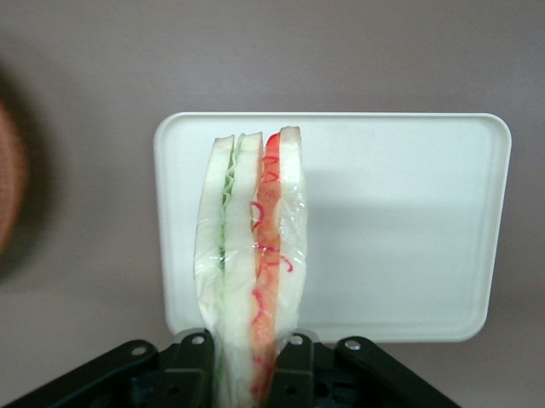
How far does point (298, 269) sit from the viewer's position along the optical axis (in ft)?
0.44

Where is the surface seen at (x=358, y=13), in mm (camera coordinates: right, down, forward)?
(85, -200, 335)

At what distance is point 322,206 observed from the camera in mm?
373

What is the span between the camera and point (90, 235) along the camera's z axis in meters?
0.38

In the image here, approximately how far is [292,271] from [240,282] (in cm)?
2.1

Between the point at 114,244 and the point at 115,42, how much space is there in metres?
0.22

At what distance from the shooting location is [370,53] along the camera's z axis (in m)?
0.34

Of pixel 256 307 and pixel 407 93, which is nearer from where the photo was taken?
pixel 256 307

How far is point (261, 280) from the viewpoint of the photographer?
0.421 ft

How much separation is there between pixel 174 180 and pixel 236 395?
290mm

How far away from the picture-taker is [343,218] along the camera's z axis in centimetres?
37.6

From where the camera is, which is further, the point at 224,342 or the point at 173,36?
the point at 173,36

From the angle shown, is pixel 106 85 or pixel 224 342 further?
pixel 106 85

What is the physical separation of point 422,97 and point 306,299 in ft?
0.86

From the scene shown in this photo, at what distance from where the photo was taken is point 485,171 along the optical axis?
1.203ft

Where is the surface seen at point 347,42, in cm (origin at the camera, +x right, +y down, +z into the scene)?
(7.6, -17.3, 34.1)

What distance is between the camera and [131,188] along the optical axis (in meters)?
0.37

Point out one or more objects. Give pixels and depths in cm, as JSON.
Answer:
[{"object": "tray", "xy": [400, 230], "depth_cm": 37.9}, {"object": "sandwich", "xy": [253, 271], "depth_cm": 13.1}]
